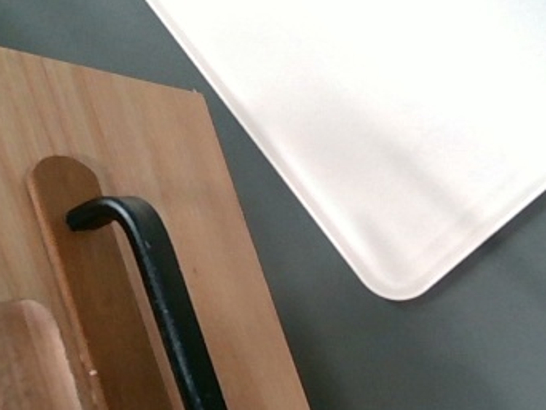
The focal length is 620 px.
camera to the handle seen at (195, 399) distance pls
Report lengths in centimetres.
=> 17.3 centimetres.
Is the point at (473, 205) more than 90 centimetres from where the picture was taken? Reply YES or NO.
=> NO.
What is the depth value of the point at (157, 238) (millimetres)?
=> 183 millimetres.
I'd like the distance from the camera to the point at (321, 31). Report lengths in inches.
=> 18.3 inches.
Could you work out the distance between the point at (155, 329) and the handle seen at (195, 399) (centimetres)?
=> 4.2 centimetres.
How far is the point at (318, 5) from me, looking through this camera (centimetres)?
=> 46.5 centimetres.
